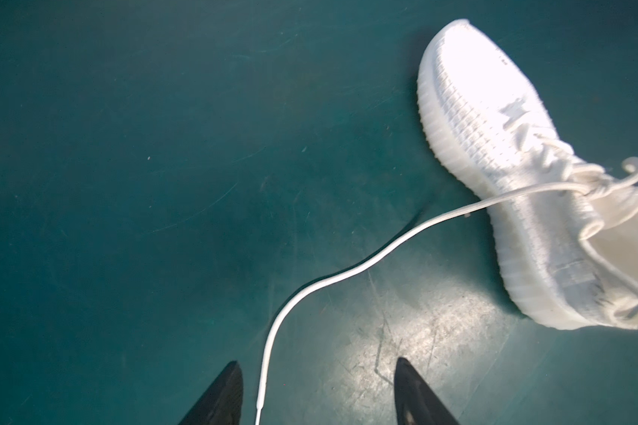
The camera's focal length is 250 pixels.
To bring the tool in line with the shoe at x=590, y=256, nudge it right.
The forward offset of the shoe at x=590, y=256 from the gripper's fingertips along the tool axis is 0.060 meters.
